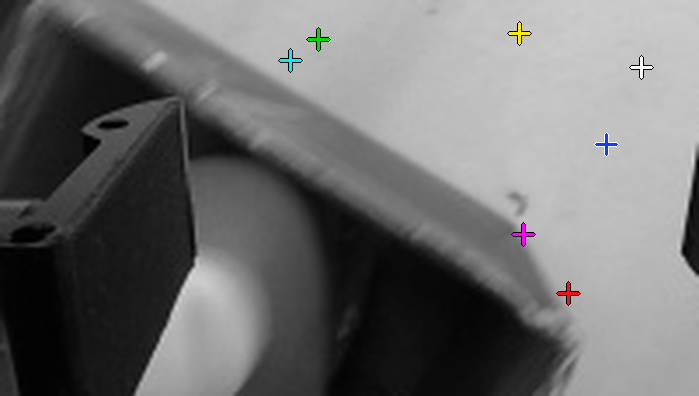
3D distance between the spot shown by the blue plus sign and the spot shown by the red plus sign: 2.7 inches
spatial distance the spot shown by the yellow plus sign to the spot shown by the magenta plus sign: 3.5 inches
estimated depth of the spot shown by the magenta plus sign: 13.1 inches
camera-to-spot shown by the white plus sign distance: 12.6 inches
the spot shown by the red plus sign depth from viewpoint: 13.2 inches
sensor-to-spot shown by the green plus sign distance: 13.1 inches
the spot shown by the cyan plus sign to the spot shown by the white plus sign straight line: 6.1 inches
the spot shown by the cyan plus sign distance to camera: 13.1 inches
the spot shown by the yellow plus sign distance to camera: 12.7 inches
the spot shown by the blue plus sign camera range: 12.8 inches
